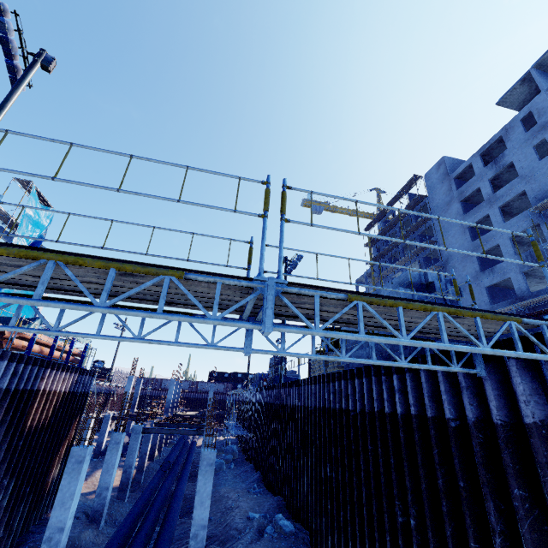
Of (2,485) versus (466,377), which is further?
(2,485)

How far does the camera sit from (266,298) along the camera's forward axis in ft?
8.94

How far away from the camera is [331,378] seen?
10.5 meters

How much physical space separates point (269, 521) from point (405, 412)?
10492 mm

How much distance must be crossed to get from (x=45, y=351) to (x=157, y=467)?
19047 millimetres

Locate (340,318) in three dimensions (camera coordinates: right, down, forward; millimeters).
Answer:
(969, 644, 4000)

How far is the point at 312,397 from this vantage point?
39.6ft

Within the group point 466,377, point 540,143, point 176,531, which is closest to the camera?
point 466,377

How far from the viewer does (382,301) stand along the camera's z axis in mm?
3016

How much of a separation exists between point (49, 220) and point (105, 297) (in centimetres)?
3354

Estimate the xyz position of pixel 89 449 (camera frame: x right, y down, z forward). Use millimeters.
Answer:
(-7371, 6995, 10945)

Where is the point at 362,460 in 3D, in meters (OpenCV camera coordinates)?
(2.51, 5.27, 7.76)

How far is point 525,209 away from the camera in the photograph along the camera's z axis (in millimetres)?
31141

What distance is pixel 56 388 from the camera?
13367 millimetres

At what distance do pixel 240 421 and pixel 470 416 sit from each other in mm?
35523

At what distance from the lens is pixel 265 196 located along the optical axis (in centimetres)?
327

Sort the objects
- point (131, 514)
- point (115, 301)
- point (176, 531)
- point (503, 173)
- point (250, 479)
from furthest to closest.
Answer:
point (503, 173) → point (250, 479) → point (176, 531) → point (131, 514) → point (115, 301)

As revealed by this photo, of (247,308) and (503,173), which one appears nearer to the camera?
(247,308)

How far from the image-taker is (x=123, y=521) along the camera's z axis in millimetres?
11578

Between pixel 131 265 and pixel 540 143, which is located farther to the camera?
pixel 540 143

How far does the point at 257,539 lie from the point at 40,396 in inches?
436

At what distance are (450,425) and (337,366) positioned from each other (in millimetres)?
7517

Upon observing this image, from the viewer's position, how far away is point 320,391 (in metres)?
11.6
